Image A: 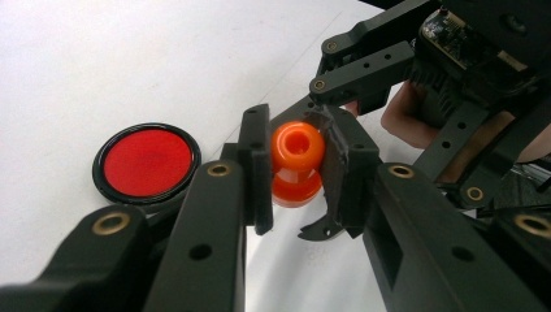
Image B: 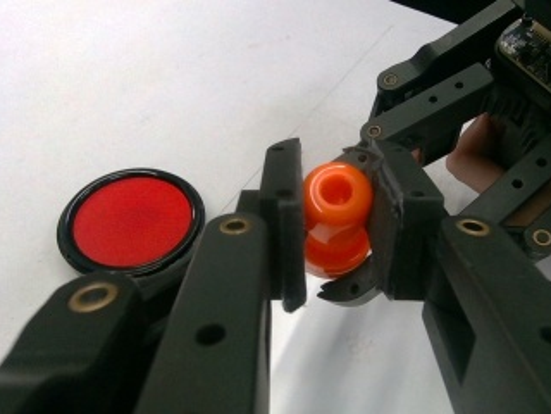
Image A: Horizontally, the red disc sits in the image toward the left.
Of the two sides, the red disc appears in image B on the left.
